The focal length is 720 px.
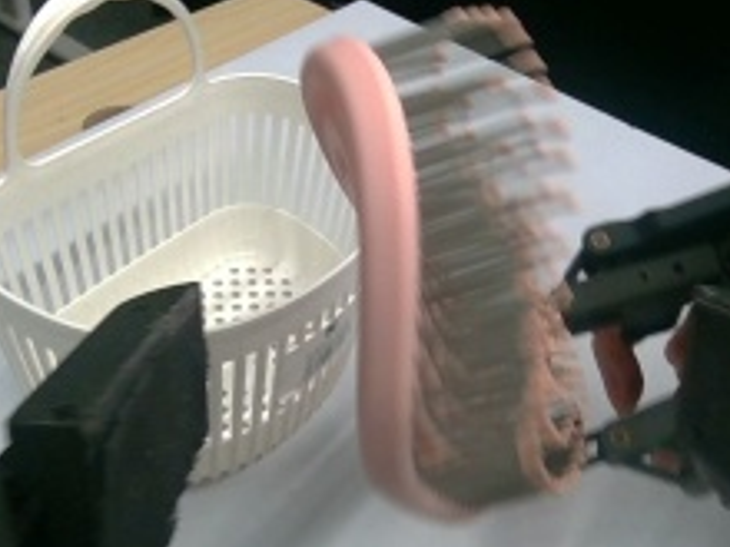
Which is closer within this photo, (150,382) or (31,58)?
(150,382)

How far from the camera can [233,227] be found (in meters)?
0.365

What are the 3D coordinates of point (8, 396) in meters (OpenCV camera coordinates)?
(-0.150, 0.052, 0.305)

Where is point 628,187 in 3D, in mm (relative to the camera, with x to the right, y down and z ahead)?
(177, -58, 478)

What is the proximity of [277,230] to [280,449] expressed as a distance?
0.114 metres

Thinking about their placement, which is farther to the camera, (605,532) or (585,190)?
(585,190)

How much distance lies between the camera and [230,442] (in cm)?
27.5

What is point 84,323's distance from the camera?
0.311 meters

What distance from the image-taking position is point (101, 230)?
11.86 inches

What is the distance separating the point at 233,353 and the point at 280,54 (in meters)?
0.359

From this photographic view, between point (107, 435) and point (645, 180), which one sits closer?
point (107, 435)

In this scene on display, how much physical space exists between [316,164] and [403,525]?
165 millimetres

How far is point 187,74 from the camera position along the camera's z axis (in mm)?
536

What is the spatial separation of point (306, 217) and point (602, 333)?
0.562 ft

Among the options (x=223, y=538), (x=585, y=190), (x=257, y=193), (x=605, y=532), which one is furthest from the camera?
(x=585, y=190)

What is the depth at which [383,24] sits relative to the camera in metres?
0.592

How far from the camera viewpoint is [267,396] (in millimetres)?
263

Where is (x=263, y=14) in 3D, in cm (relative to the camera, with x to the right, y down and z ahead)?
(-8.5, -21.9, 61.4)

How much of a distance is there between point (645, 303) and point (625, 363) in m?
0.033

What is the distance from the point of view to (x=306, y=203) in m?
0.352

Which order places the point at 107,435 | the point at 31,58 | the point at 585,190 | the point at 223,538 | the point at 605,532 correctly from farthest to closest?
the point at 585,190
the point at 605,532
the point at 223,538
the point at 31,58
the point at 107,435

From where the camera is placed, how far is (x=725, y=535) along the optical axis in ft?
1.002

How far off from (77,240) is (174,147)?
2.22 inches
